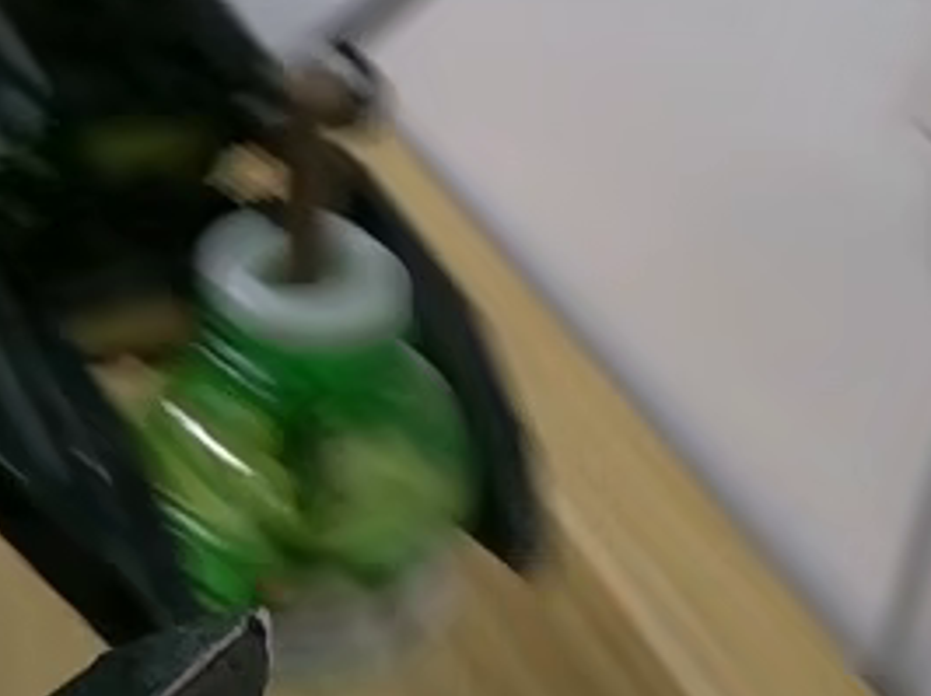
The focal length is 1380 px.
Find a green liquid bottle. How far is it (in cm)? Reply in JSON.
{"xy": [302, 435], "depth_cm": 16.2}
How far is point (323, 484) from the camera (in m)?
0.162
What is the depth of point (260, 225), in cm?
16.9
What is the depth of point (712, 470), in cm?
46.7
